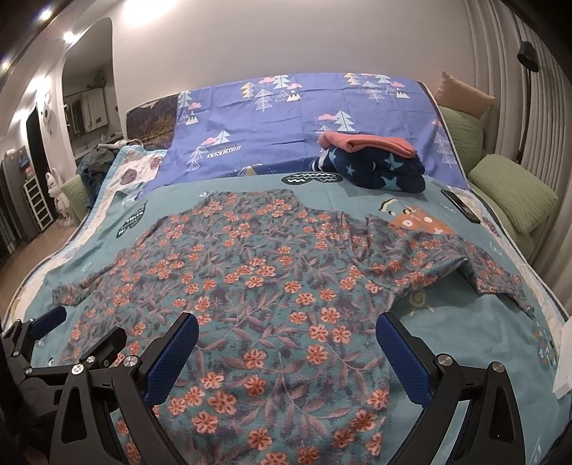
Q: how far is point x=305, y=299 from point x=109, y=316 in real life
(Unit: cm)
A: 25.4 centimeters
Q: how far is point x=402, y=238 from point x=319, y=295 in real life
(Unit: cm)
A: 16.1 centimeters
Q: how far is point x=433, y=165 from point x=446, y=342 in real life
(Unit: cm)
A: 88.7 centimeters
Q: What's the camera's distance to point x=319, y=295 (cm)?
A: 22.8 centimeters
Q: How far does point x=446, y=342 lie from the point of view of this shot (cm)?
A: 16.6 centimeters
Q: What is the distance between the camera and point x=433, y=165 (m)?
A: 0.753 meters
